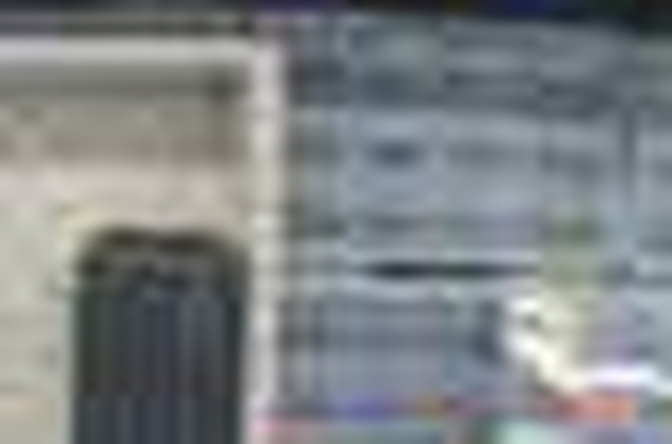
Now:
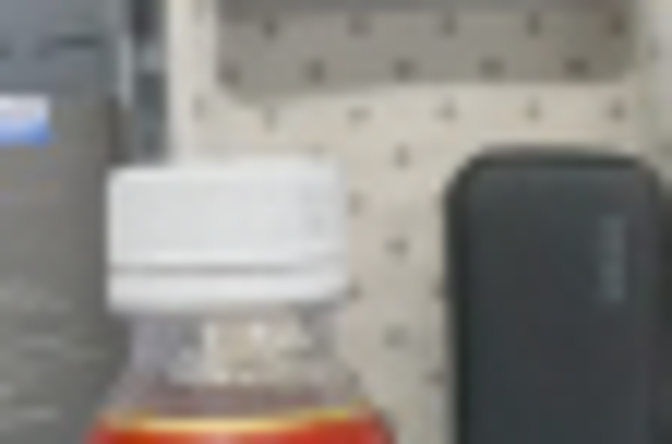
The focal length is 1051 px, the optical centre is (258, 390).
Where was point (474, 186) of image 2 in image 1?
[97, 255]
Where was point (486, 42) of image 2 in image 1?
[133, 131]
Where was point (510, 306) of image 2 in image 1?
[114, 351]
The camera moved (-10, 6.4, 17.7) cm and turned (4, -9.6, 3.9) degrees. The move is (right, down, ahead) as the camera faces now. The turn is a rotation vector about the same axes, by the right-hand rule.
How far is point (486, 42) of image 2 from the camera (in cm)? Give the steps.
In image 1: (133, 131)
Lens distortion: too large to triangulate
Depth by eye: about 54.1 cm
